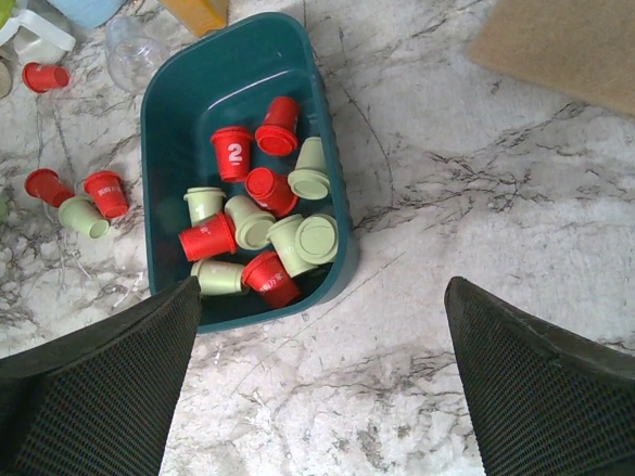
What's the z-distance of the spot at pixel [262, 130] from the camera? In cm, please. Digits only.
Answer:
35.4
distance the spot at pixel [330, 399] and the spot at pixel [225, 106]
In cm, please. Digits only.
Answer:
28.6
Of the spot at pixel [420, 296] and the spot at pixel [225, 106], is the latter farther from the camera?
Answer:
Yes
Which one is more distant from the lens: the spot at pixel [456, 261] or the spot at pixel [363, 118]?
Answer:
spot at pixel [363, 118]
